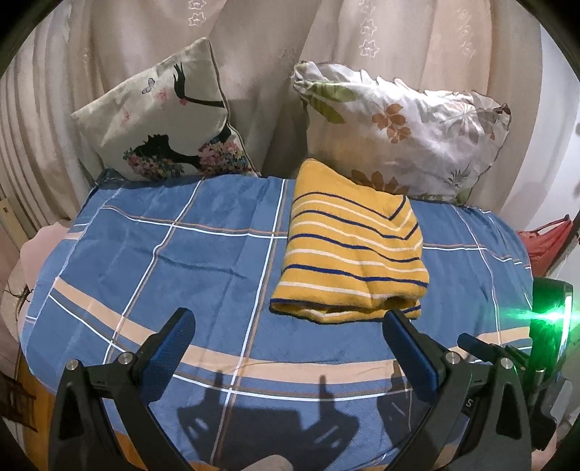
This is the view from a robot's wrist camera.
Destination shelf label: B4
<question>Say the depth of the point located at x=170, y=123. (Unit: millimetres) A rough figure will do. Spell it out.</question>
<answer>three hundred twelve millimetres</answer>
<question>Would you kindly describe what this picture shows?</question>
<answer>A folded yellow striped garment lies on a blue plaid bed cover with two patterned pillows behind it, and black gripper parts are visible in the foreground.</answer>
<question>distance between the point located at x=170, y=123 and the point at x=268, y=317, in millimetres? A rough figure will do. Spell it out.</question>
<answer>three hundred fifty-seven millimetres</answer>
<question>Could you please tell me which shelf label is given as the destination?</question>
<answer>B4</answer>
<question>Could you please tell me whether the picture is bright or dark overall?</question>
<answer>Bright overall</answer>
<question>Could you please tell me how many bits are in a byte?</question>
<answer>Eight bits</answer>
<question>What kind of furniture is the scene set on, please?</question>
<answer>A bed</answer>
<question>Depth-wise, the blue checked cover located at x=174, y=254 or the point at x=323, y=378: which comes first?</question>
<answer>the point at x=323, y=378</answer>
